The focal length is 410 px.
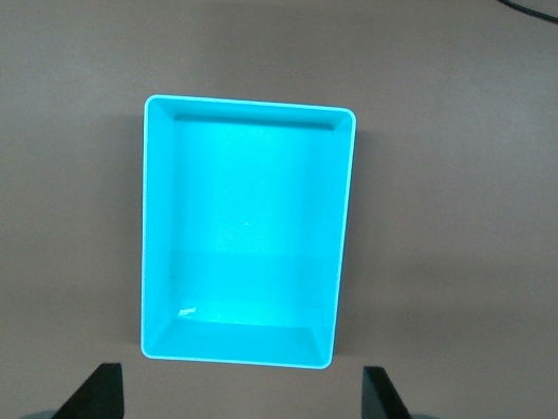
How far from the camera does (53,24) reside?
1.790ft

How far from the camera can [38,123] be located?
0.561 meters

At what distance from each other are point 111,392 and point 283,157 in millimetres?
455

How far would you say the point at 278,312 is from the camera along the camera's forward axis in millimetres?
593

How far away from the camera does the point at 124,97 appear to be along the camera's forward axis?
1.833 ft

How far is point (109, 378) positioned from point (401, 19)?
0.564 m

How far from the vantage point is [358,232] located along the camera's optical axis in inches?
23.06

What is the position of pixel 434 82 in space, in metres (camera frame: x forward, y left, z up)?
(0.563, -0.211, 0.173)

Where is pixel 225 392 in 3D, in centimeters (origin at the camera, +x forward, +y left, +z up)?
(61.3, 8.2, -28.0)

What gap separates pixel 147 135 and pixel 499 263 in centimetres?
51.3

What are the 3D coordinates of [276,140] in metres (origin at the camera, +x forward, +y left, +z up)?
(0.565, 0.004, 0.094)

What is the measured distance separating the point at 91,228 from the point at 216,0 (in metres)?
0.356

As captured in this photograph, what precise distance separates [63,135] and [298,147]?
1.067ft

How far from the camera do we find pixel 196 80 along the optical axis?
0.557 m

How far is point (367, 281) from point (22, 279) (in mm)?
505

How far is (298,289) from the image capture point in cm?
59.0

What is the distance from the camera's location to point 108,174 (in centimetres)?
57.1

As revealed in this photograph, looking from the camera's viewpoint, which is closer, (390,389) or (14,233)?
(390,389)

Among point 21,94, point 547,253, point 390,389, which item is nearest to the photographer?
point 390,389

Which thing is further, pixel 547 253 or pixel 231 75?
pixel 547 253

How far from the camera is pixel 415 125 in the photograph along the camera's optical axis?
56.9 centimetres

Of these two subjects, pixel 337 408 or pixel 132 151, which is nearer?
pixel 132 151

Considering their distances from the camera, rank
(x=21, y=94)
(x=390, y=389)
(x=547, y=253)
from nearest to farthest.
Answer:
(x=390, y=389) → (x=21, y=94) → (x=547, y=253)
